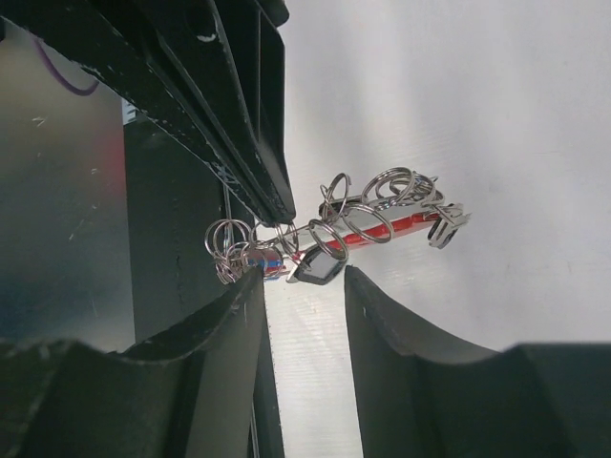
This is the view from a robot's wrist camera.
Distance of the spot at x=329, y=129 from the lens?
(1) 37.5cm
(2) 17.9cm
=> (1) 37.5cm
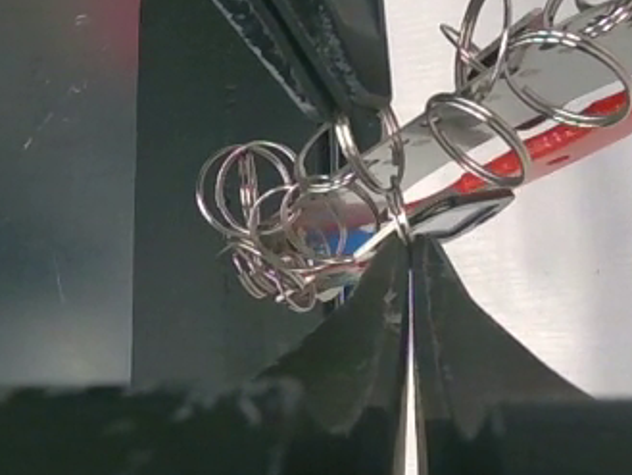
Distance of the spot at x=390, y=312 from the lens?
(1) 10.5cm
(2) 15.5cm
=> (1) 10.5cm
